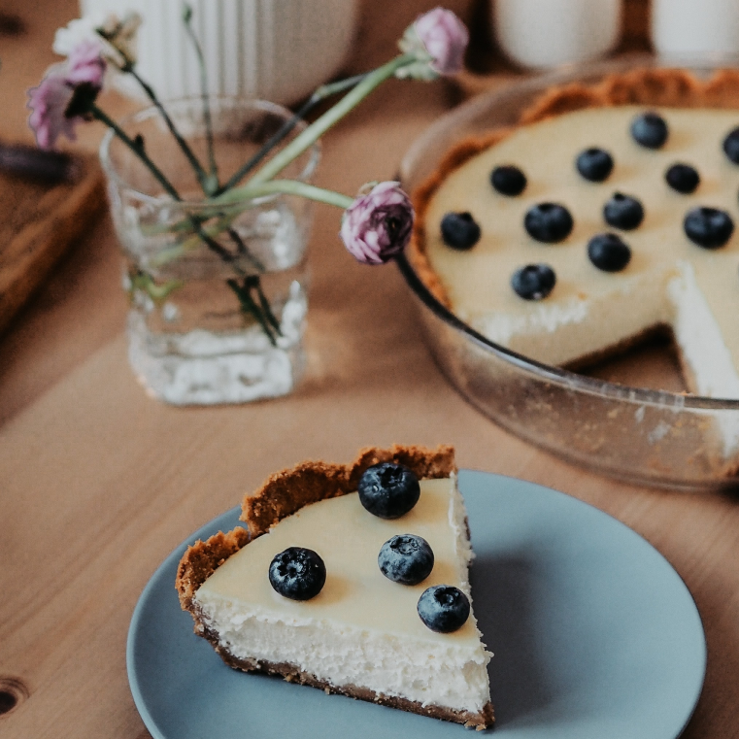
The z-distance from the camera to the blueberry near (x=388, y=489) is 0.56 metres.
The distance between the lens and the glass vase is 0.64 metres.
For the cheesecake slice near (x=353, y=591) versus the spot at pixel (x=483, y=117), the deeper object is the spot at pixel (x=483, y=117).
